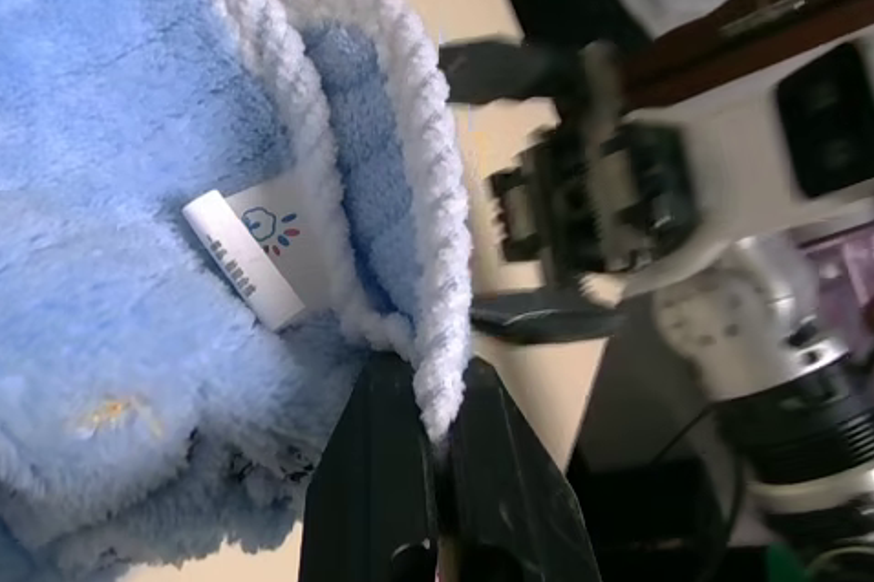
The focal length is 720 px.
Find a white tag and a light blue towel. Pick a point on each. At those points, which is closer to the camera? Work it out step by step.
White tag: at (218, 227), depth ≈ 12.9 cm
Light blue towel: at (28, 398), depth ≈ 10.4 cm
Depths: 10.4 < 12.9
Closer to the camera: light blue towel
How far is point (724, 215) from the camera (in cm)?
25.0
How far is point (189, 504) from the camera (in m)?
0.11
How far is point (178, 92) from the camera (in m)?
0.13
